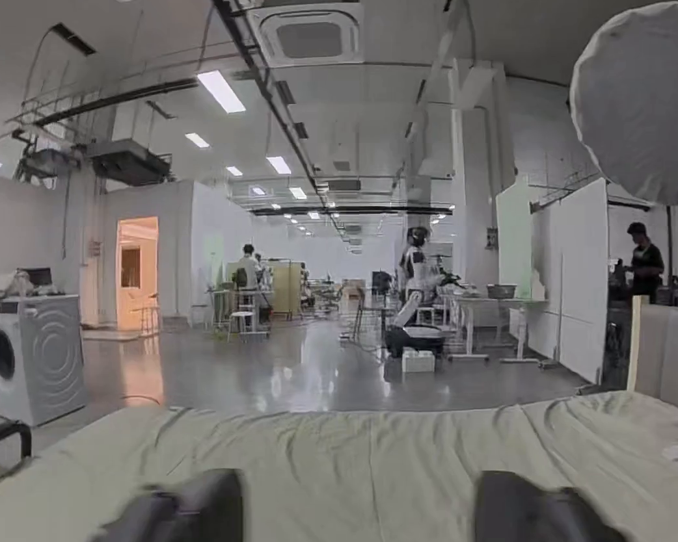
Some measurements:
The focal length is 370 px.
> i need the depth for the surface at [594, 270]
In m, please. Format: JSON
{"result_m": 2.637}
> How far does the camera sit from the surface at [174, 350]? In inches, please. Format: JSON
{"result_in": 189.7}
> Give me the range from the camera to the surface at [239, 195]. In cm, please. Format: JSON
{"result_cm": 827.5}
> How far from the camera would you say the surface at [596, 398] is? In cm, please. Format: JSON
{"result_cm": 107.8}
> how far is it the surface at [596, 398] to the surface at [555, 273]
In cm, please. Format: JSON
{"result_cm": 281.1}
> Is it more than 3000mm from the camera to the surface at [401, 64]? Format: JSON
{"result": true}
